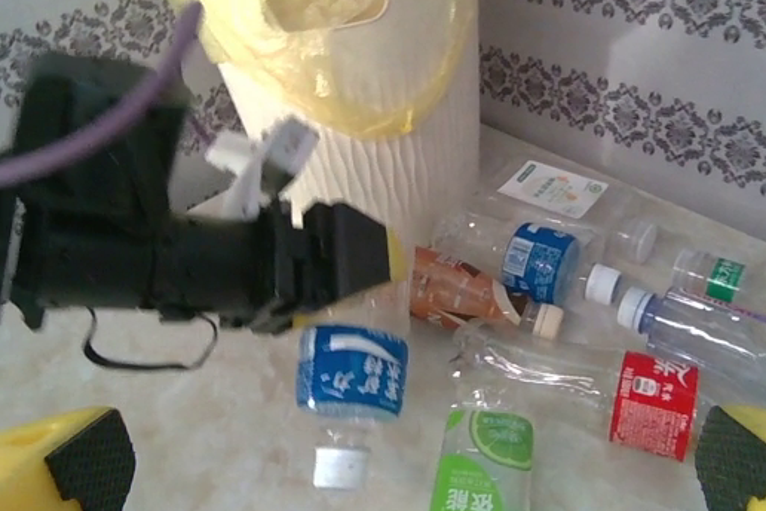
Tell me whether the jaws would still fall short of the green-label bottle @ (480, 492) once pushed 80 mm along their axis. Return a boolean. true
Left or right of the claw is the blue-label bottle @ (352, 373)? left
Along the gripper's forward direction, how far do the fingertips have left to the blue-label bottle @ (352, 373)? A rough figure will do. 18 cm
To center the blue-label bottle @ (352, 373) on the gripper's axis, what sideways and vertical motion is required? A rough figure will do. left 3 cm / down 15 cm
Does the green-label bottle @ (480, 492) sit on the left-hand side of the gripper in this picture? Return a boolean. false
